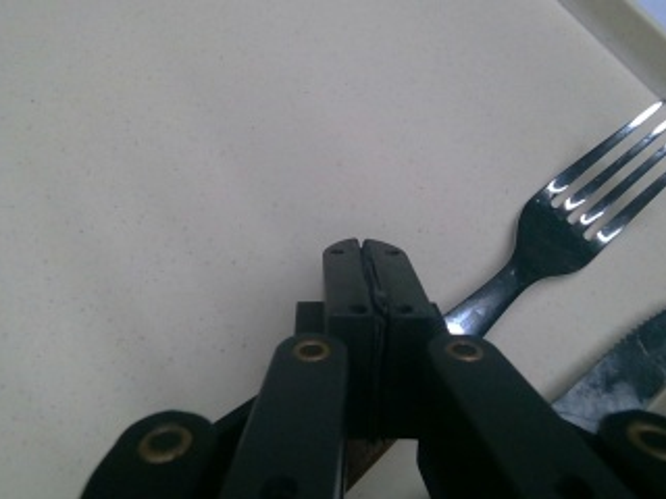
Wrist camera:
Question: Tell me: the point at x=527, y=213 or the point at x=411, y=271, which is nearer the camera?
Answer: The point at x=411, y=271

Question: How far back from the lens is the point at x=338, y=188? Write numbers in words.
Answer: Five inches

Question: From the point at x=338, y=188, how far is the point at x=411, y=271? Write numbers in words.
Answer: Two inches

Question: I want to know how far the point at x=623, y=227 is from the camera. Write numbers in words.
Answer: Five inches

